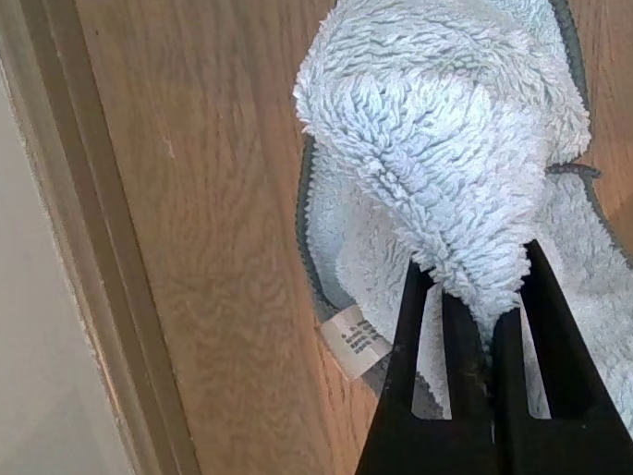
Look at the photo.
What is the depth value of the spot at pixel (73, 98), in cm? Estimated at 47.7 centimeters.
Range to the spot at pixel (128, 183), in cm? Roughly 53.0 centimeters from the viewpoint.
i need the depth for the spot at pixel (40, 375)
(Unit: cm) Its depth is about 45.0 centimeters.
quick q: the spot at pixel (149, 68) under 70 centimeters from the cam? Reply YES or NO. YES
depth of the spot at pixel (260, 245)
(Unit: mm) About 530 millimeters.
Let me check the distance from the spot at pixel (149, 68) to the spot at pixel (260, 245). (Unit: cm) 16.0 centimeters or so.
